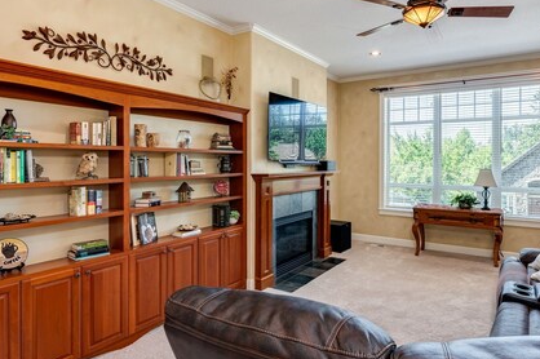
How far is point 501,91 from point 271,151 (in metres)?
3.59

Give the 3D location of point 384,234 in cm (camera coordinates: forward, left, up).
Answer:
(583, -204, -96)

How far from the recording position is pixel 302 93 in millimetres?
4777

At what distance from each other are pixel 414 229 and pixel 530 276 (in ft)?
8.33

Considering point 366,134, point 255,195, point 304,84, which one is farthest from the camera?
point 366,134

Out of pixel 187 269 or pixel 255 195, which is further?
pixel 255 195

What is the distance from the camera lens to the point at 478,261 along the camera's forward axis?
4.61 metres

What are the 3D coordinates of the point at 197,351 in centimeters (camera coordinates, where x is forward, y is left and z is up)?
(103, 19, -48)

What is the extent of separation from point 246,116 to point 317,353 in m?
3.31

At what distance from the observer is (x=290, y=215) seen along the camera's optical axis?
4580mm

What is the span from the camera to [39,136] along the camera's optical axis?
2.71m

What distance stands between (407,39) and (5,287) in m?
4.36

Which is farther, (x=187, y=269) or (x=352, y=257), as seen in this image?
(x=352, y=257)

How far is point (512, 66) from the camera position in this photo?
4488 mm

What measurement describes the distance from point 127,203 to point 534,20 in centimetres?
439

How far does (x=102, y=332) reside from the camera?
2.84m

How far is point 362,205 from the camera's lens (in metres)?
6.07

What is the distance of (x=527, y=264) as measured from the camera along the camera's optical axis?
2.95m

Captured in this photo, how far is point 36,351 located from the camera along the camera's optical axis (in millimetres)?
2517

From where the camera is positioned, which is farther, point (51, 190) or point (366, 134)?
point (366, 134)

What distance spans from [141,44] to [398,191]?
4.42 metres

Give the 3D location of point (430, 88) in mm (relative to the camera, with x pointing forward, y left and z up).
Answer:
(5184, -2633, 1485)

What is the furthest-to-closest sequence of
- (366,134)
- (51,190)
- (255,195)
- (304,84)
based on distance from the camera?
(366,134), (304,84), (255,195), (51,190)
